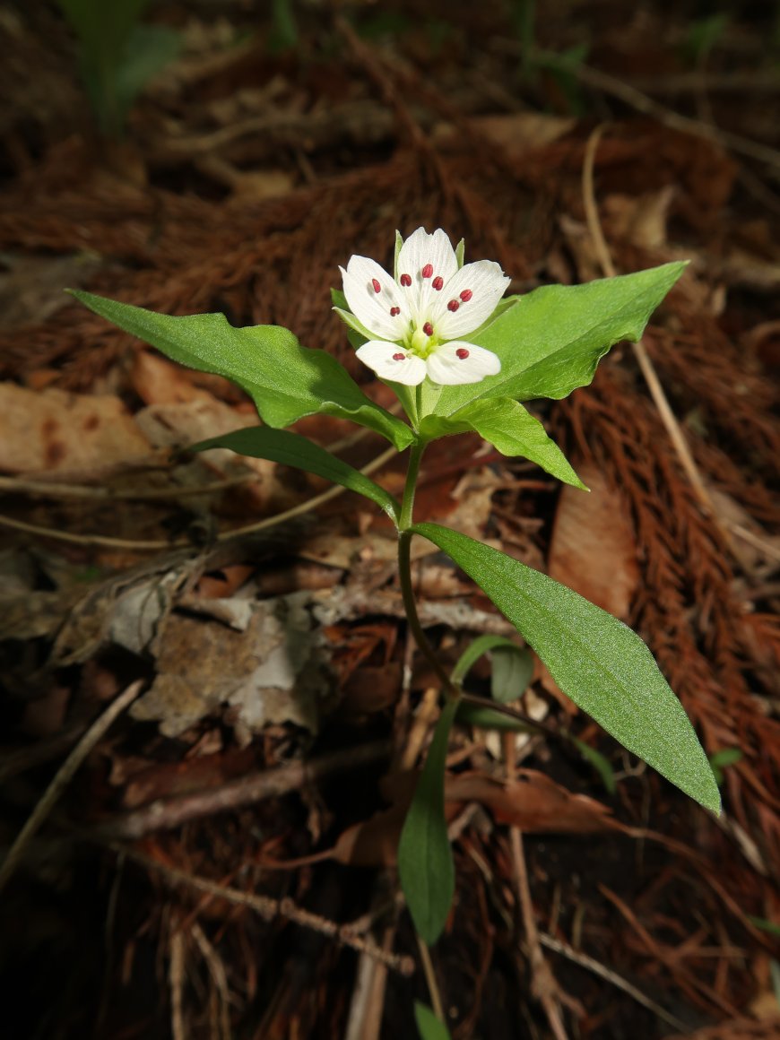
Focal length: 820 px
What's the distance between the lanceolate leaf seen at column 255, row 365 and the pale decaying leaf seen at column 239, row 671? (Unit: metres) 0.039 m
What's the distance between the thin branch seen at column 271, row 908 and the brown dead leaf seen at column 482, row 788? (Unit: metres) 0.028 m
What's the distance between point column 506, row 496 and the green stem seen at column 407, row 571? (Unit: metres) 0.039 m
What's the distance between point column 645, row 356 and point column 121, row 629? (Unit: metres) 0.084 m
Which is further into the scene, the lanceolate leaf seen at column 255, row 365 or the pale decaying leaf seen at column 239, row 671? The pale decaying leaf
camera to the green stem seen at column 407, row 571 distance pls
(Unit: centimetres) 7.9 cm
